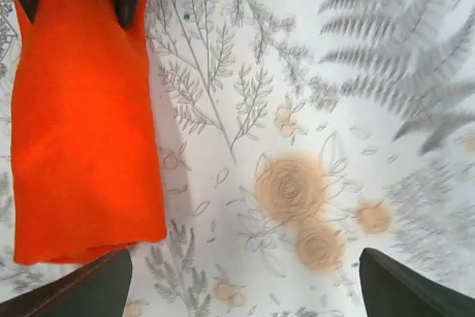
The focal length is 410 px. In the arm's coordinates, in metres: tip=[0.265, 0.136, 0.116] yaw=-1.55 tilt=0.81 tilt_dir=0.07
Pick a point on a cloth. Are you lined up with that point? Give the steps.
Cloth: pixel (88, 186)
Going straight down, the gripper lands at: (255, 225)
Offset right in the image ≈ -0.081 m
Offset up in the image ≈ 0.026 m
Image right, in the arm's axes = (cos(yaw), sin(yaw)) = (cos(-1.55), sin(-1.55)) = (0.021, -1.000)
Image up, in the arm's axes = (-sin(yaw), cos(yaw)) = (1.000, 0.021)
Move = offset right × image right + offset up × image up = -0.081 × (0.021, -1.000) + 0.026 × (1.000, 0.021) = (0.024, 0.082) m
Goal = tip + move = (0.265, 0.136) + (0.024, 0.082) = (0.289, 0.218) m
Distance to move = √(0.024² + 0.082²) = 0.085 m
Lined up (within 0.02 m)? 0.085 ≥ 0.02, so no
